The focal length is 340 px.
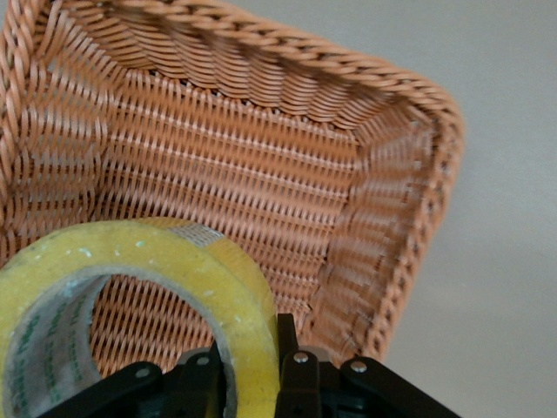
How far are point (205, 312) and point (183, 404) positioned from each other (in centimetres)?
3.0

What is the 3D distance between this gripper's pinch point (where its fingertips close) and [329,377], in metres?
0.058

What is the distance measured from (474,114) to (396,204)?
113 mm

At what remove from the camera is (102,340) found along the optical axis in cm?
24.7

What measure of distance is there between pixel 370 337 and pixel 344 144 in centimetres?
13.1

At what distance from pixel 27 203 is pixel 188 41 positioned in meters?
0.131

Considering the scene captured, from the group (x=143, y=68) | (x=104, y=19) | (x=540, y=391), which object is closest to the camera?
(x=104, y=19)

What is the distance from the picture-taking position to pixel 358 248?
0.229 metres

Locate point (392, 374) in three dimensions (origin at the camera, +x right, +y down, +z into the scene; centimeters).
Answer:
(3.6, 5.2, 10.7)

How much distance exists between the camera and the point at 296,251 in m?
0.254

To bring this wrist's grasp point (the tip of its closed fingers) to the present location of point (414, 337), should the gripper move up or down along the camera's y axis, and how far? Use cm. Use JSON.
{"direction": "down", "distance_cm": 4.7}

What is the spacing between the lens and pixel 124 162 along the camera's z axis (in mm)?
231

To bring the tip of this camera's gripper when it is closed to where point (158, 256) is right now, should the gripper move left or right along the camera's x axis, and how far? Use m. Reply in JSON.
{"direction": "left", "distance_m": 0.029}

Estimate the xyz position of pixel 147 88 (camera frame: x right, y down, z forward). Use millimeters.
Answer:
(-88, -81, 222)

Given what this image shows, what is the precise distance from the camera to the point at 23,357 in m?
0.122

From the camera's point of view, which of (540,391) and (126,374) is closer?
(126,374)

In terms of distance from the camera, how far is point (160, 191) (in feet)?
0.774

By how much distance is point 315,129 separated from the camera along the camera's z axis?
0.783 ft

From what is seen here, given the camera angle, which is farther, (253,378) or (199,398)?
(253,378)

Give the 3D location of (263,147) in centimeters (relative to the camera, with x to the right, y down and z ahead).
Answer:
(-1.2, -4.4, 23.8)

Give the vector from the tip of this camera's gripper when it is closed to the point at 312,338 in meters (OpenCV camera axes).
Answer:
(0.034, 0.036, 0.088)

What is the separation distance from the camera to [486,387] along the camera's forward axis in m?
0.297

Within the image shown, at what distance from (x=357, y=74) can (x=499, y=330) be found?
25.5cm

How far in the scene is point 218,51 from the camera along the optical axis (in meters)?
0.193

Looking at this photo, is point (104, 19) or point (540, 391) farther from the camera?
point (540, 391)

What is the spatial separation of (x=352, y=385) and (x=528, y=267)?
0.259 metres

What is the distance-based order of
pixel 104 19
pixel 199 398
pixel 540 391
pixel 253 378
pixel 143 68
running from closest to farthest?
pixel 199 398 < pixel 253 378 < pixel 104 19 < pixel 143 68 < pixel 540 391
